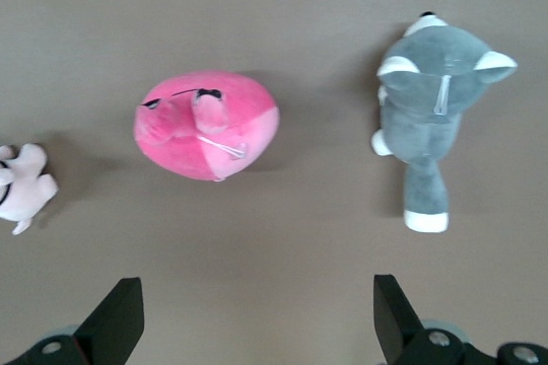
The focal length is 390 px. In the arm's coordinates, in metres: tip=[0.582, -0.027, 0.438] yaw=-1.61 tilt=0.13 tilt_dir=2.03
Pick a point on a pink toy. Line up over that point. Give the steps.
Pink toy: at (206, 124)
Where the gripper would land: (308, 127)
Error right in the picture ≈ -0.100 m
Error up in the picture ≈ 0.031 m
Picture right, in the arm's axes = (cos(yaw), sin(yaw)) = (cos(-1.61), sin(-1.61)) = (-0.039, -0.999)
Picture up, in the arm's axes = (-sin(yaw), cos(yaw)) = (0.999, -0.039)
Move = error right × picture right + error up × picture up = -0.100 × (-0.039, -0.999) + 0.031 × (0.999, -0.039) = (0.035, 0.099) m
Target = tip + move = (0.582, -0.027) + (0.035, 0.099) = (0.617, 0.072) m
Length of the move = √(0.035² + 0.099²) = 0.105 m
Lined up to begin with (within 0.02 m)? 0.105 ≥ 0.02, so no
